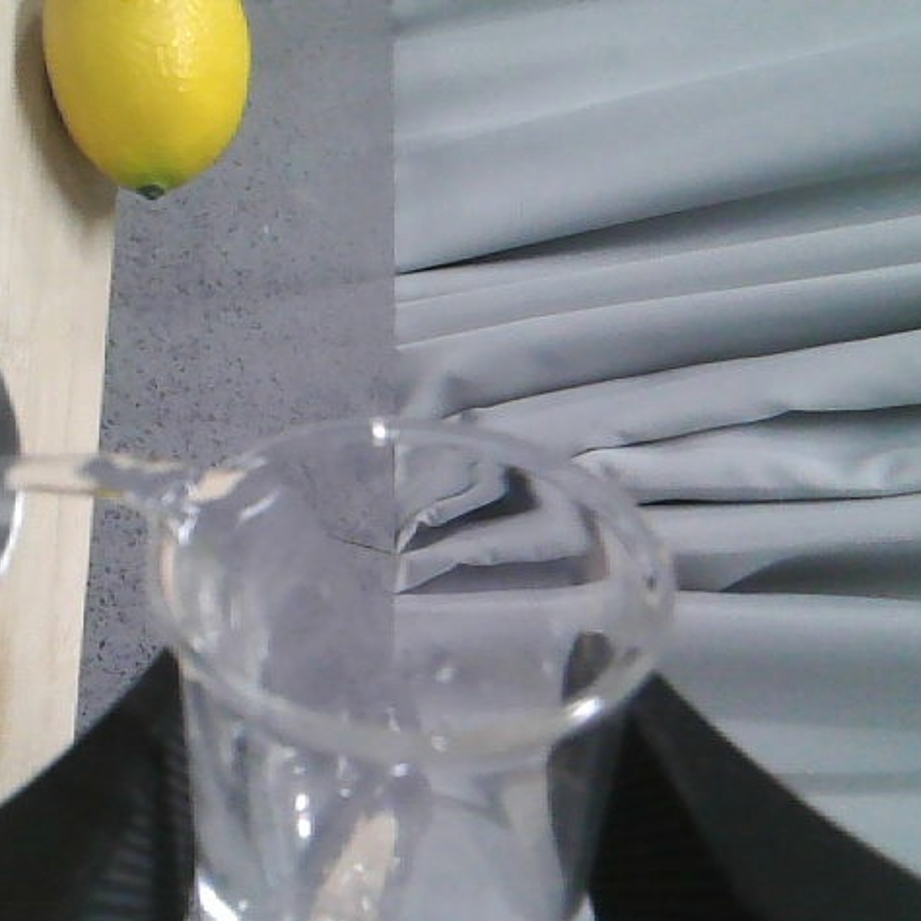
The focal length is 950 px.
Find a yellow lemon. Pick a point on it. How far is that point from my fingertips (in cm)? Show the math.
Where the fingertips would meet: pixel (412, 704), depth ≈ 11.7 cm
Yellow lemon: pixel (148, 72), depth ≈ 28.7 cm
Forward = object depth − fingertip depth = 28.7 − 11.7 = 17.0 cm
Right of the fingertips ≈ -7.8 cm
Down from the fingertips ≈ -14.4 cm
Straight-line distance = √(forward² + right² + down²) = √(17.0² + (-7.8)² + (-14.4)²) = 23.6 cm
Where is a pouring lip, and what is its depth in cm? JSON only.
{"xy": [523, 733], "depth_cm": 7.7}
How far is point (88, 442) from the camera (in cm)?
32.2
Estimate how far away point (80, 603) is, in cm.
31.1
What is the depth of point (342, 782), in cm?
8.0
